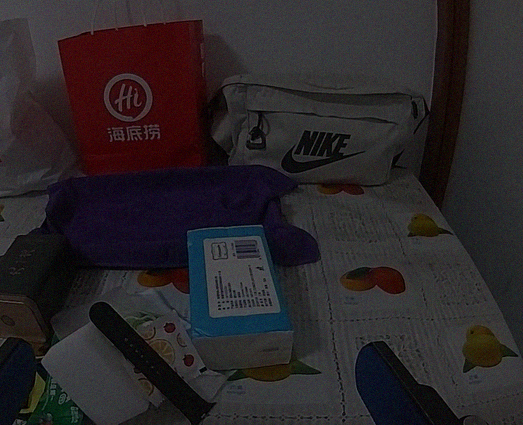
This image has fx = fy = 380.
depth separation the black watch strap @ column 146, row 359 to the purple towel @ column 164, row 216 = 0.277 m
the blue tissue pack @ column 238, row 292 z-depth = 0.347 m
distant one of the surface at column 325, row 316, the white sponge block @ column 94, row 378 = the surface at column 325, row 316
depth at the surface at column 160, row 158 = 0.641 m
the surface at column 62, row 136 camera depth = 0.624 m
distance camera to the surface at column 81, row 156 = 0.643 m
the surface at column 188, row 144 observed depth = 0.631 m
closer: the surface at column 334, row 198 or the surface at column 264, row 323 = the surface at column 264, row 323
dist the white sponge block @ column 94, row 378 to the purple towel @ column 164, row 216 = 0.330 m
